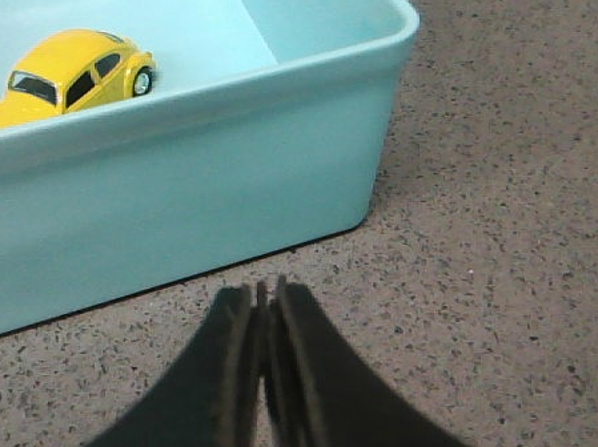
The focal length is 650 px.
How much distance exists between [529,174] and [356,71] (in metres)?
0.134

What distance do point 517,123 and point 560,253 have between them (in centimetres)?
8.0

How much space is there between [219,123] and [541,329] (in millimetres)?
145

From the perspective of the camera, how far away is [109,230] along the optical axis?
22.6cm

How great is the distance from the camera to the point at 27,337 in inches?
10.04

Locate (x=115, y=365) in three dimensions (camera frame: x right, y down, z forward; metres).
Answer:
(-0.069, 0.053, 0.247)

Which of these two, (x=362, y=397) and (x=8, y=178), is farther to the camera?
(x=8, y=178)

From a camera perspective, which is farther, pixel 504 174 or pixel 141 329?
pixel 504 174

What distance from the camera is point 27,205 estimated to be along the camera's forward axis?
0.662 feet

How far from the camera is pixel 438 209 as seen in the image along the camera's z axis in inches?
11.59

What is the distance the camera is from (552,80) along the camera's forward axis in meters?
0.349

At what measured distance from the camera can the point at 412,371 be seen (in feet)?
0.805

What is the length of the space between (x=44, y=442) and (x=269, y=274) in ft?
0.339

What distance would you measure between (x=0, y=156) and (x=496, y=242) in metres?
0.197

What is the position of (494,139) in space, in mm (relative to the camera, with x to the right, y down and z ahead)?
(95, -41, 321)

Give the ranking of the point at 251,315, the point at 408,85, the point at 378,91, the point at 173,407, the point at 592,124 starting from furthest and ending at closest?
the point at 408,85
the point at 592,124
the point at 378,91
the point at 251,315
the point at 173,407

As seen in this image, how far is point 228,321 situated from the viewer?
106 millimetres

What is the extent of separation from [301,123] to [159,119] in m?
0.050

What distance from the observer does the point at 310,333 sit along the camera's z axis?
0.331 ft

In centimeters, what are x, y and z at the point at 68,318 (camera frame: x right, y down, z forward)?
(-9.2, 3.8, 26.0)

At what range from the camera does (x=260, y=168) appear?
0.748 feet

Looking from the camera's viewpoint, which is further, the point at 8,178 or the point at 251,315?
the point at 8,178

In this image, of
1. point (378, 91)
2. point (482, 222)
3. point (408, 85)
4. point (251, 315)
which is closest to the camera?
point (251, 315)
